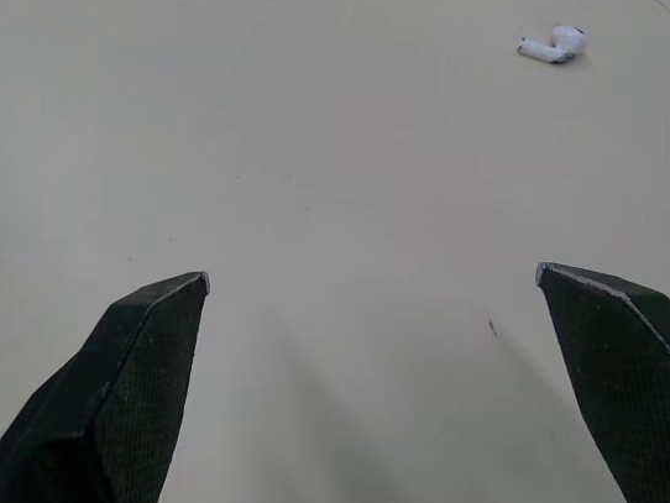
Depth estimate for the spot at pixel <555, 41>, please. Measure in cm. The depth is 21.4 centimetres.
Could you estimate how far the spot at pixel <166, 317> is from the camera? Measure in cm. Maybe 8.0 centimetres.
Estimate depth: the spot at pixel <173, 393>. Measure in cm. 8.3 centimetres or so.
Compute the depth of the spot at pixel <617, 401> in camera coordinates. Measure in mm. Its depth is about 75 millimetres.
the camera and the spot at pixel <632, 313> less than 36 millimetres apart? no
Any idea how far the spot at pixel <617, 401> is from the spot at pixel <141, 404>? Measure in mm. Looks like 72 millimetres.
